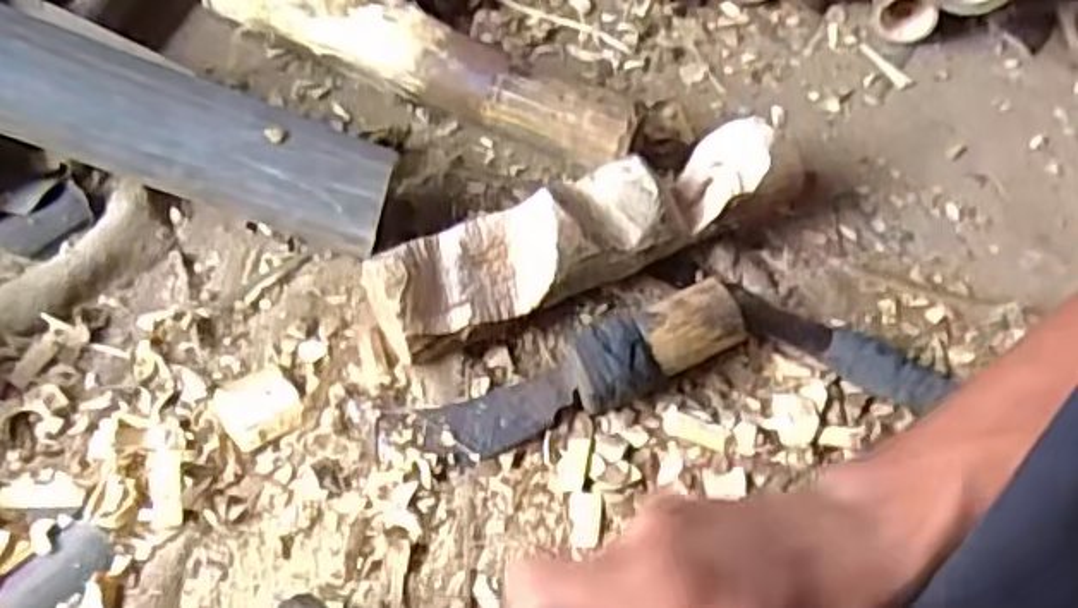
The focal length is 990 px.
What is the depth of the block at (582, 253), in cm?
66.2
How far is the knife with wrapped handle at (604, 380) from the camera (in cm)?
60.6
